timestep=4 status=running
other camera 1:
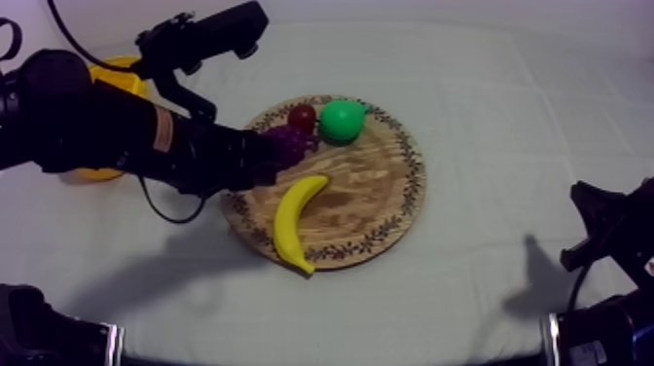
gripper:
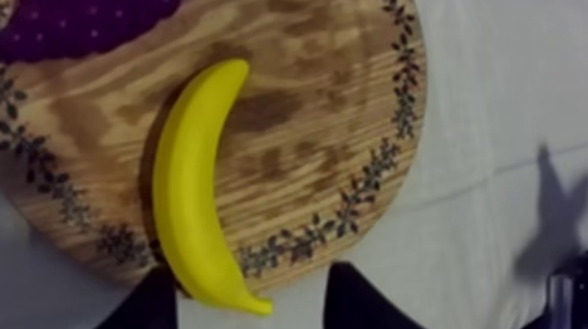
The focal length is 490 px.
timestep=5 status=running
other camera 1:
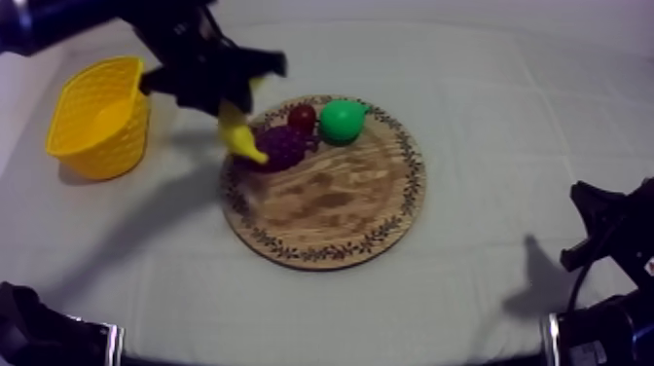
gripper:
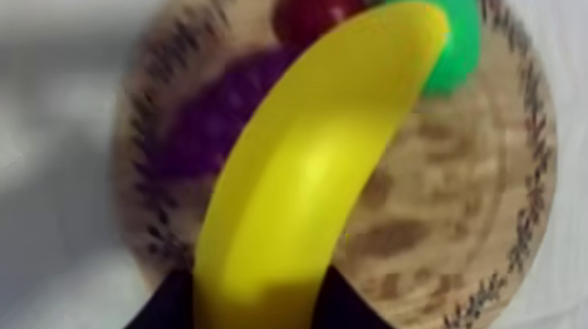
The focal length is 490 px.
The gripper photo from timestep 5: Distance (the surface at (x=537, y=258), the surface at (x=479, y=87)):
155 mm
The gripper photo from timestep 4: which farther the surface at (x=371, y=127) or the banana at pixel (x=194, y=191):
The surface at (x=371, y=127)
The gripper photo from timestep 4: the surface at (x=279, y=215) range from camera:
319 mm
